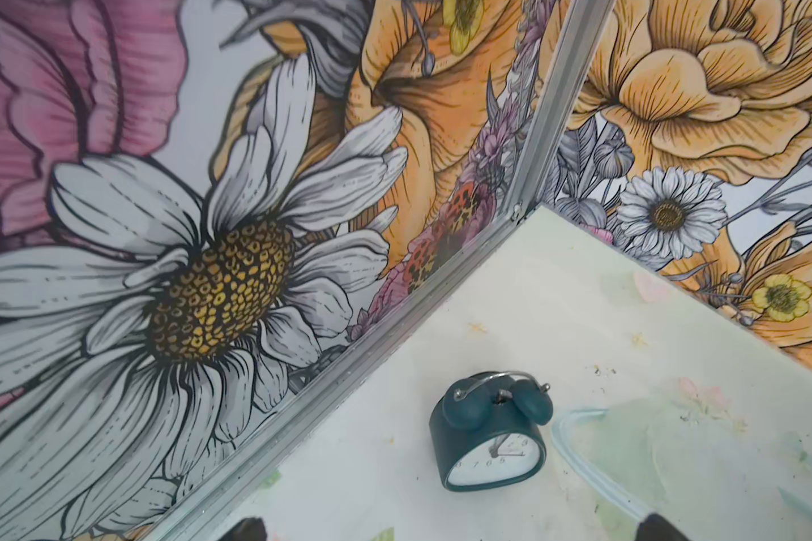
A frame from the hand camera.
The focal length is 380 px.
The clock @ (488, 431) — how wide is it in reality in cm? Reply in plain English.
Side to side, the width of the clock @ (488, 431) is about 9.9 cm.
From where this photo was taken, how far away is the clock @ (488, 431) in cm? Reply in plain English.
The clock @ (488, 431) appears at a camera distance of 28.1 cm.
